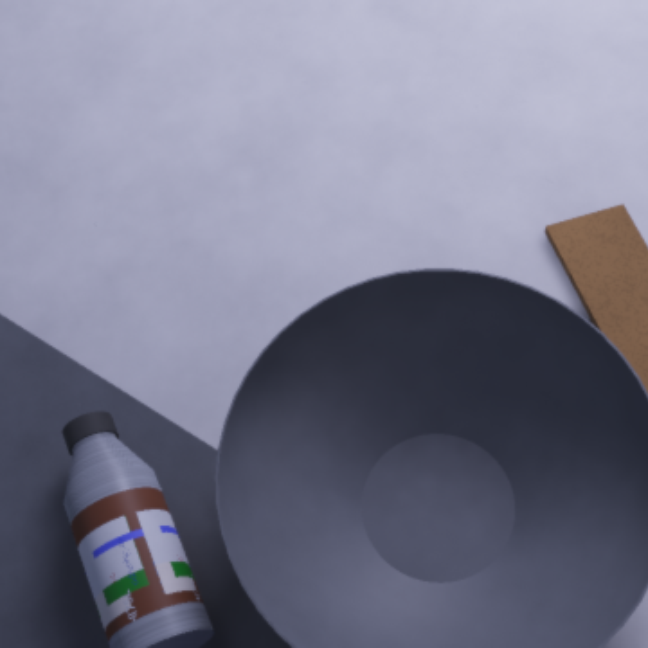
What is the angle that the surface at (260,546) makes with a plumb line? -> 39°
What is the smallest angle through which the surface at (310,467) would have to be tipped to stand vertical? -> 56°
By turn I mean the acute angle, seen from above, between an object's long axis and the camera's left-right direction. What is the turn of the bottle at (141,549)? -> 67°
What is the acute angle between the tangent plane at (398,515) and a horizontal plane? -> 0°
